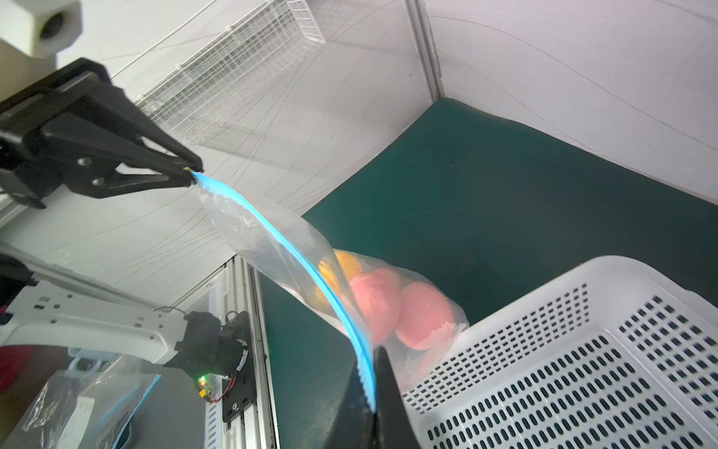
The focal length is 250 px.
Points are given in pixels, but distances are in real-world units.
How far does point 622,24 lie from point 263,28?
0.586 m

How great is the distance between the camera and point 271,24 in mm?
508

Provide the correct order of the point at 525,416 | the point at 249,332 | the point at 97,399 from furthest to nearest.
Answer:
the point at 97,399 > the point at 249,332 > the point at 525,416

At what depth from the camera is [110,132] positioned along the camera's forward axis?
175 millimetres

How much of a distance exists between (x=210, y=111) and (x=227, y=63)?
101 mm

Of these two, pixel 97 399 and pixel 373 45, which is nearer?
pixel 373 45

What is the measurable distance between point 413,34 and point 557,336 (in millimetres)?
667

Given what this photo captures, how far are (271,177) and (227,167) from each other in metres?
0.107

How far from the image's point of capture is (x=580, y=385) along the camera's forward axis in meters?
0.304

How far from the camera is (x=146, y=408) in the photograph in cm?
57.9

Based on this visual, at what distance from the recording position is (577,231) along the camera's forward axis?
0.407 m

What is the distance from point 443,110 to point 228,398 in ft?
2.763

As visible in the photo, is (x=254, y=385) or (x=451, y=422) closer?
(x=451, y=422)

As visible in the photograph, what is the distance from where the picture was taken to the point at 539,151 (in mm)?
522

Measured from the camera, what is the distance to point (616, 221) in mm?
391

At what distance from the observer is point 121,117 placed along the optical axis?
175mm

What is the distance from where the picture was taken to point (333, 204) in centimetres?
71.3

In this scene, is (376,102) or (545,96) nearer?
(545,96)

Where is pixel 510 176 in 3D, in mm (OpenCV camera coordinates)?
(301, -86, 518)

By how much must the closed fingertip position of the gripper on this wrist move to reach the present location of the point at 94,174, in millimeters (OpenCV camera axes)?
(-200, -83, 90)

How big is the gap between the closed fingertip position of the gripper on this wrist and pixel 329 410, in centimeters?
39.9

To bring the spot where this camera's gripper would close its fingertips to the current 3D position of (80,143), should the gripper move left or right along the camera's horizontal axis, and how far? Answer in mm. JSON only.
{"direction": "left", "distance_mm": 183}

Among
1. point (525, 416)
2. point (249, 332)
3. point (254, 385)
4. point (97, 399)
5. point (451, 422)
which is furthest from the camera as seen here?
point (97, 399)

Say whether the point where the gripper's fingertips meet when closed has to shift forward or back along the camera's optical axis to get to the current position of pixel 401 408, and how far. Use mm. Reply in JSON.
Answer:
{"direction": "back", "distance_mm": 29}

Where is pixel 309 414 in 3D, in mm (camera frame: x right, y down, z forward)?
(-92, 302, 420)

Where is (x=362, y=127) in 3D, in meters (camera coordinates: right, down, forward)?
(-0.004, -0.246, 0.713)

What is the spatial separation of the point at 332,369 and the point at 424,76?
0.712m
